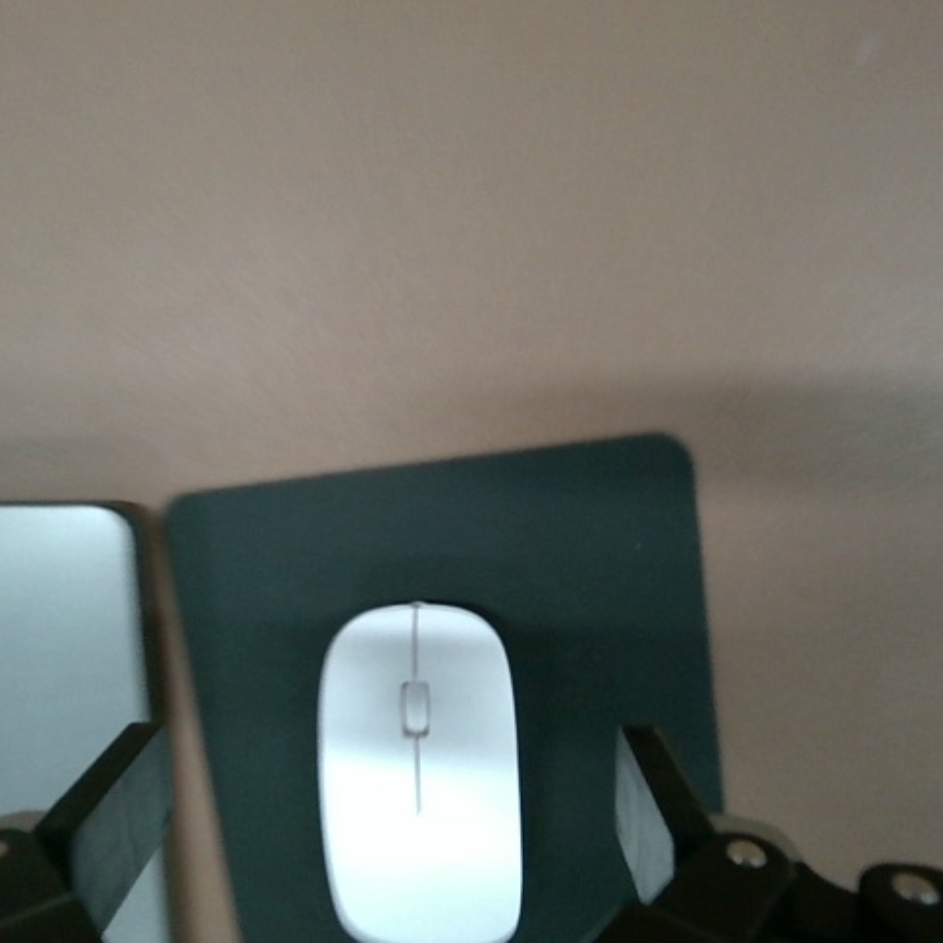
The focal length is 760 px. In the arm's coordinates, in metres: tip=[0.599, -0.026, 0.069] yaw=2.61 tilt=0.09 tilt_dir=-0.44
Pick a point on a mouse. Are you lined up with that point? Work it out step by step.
Mouse: at (415, 706)
Where the gripper would land: (419, 682)
Gap right in the picture ≈ -0.002 m
Gap up in the picture ≈ -0.007 m
Picture right, in the arm's axes = (cos(yaw), sin(yaw)) = (cos(2.61), sin(2.61)) = (-0.862, 0.507)
Picture up, in the arm's axes = (-sin(yaw), cos(yaw)) = (-0.507, -0.862)
Move = gap right × picture right + gap up × picture up = -0.002 × (-0.862, 0.507) + (-0.007) × (-0.507, -0.862) = (0.005, 0.005) m
Goal = tip + move = (0.599, -0.026) + (0.005, 0.005) = (0.604, -0.021) m
Length of the move = √(0.005² + 0.005²) = 0.007 m
Lined up (within 0.02 m)? 0.007 < 0.02, so yes
